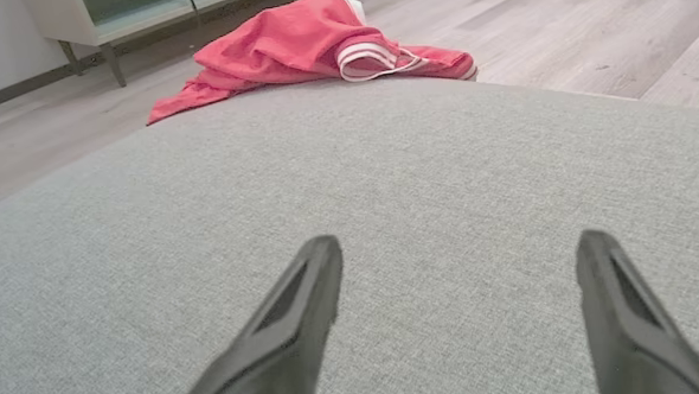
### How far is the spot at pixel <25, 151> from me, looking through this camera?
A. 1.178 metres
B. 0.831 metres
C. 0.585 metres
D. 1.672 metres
D.

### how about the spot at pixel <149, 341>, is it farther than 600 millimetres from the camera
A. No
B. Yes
A.

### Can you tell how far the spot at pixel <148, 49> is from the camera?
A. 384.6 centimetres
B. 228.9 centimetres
B.

